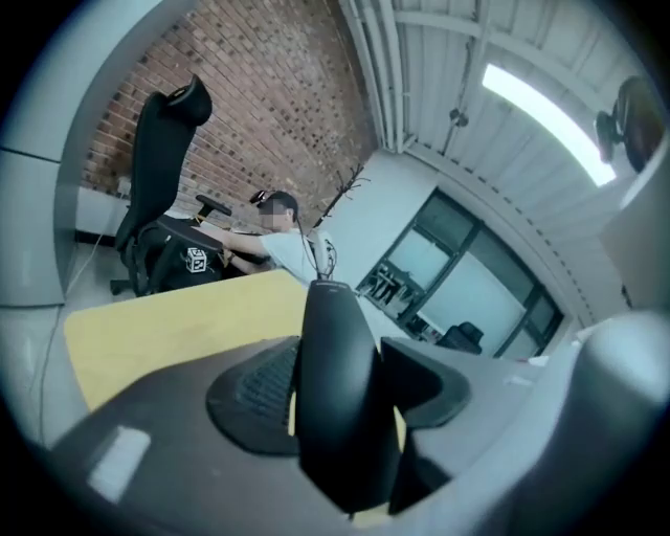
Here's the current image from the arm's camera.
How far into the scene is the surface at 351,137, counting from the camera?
about 1.68 metres

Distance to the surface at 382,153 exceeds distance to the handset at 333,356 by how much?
about 2.15 metres

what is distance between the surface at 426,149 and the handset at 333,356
about 2.83 metres

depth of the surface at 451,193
about 2.00 metres

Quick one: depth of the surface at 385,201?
about 2.22 metres

